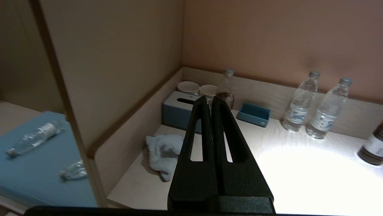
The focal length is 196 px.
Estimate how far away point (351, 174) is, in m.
0.59
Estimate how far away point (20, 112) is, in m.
1.15
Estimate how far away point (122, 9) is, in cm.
38.7
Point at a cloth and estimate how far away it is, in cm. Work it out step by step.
Pixel: (164, 151)
Endpoints: (164, 134), (164, 181)
Size in the image = 181 - 134 = 47 px
Physical size ≈ 12.5 cm
Depth = focal length · physical size / size in the image = 196 · 12.5 / 47 = 52.1 cm
